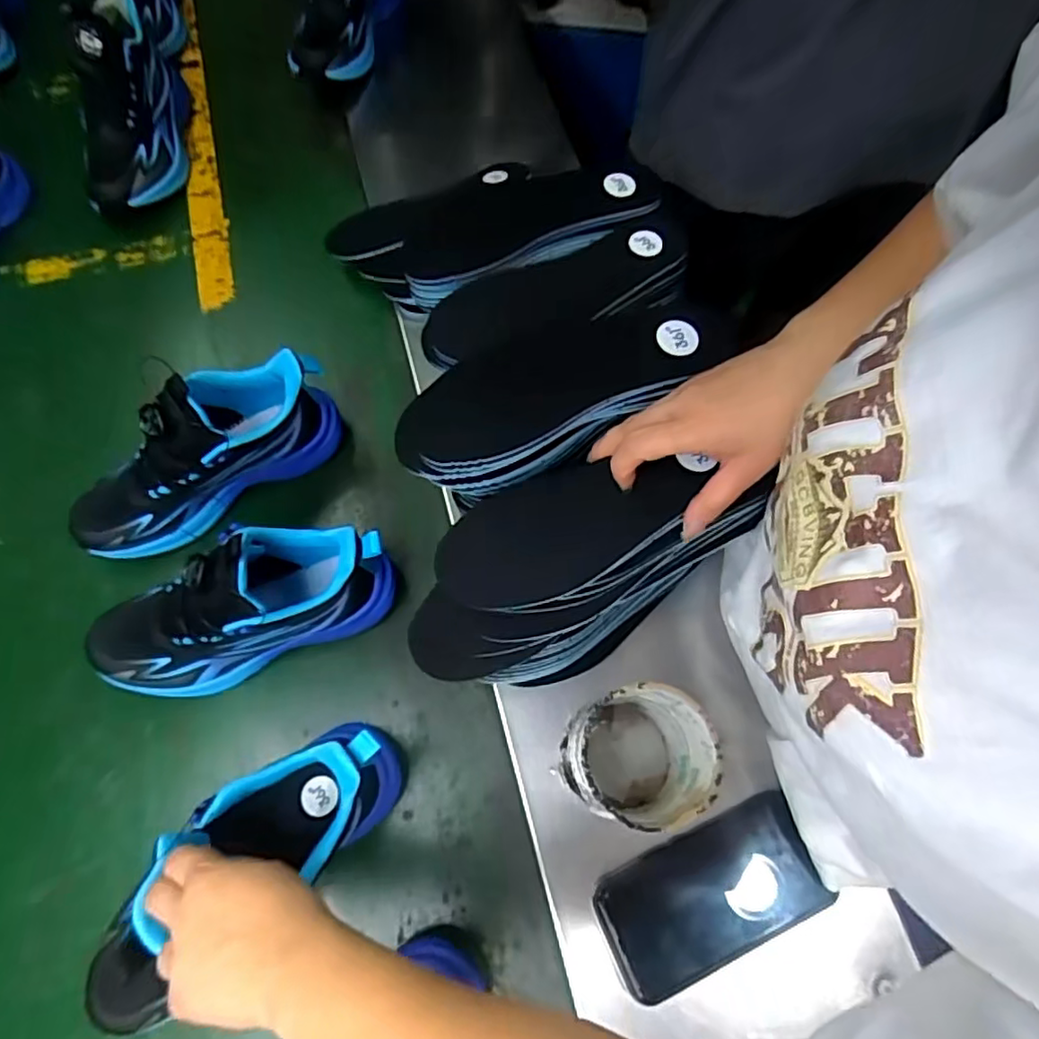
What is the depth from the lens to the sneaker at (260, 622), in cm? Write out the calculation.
Opposite edges: (93, 668), (383, 545)
Physical span across the view ~ 23.9 cm
Span in the image = sqrt((383 - 93)**2 + (668 - 545)**2) = 315 px
Focal length ~ 630 px
Distance = focal length * physical span / span in the image = 630 * 23.9 / 315 = 47.8 cm
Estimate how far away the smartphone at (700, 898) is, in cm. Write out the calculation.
Opposite edges: (610, 950), (805, 845)
Physical span across the view ~ 15.4 cm
Span in the image = sqrt((805 - 610)**2 + (950 - 845)**2) = 221 px
Distance = focal length * physical span / span in the image = 630 * 15.4 / 221 = 43.9 cm
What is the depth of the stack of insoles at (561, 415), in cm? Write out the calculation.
Opposite edges: (406, 469), (716, 316)
Physical span across the view ~ 22.8 cm
Span in the image = sqrt((716 - 406)**2 + (469 - 316)**2) = 346 px
Distance = focal length * physical span / span in the image = 630 * 22.8 / 346 = 41.5 cm
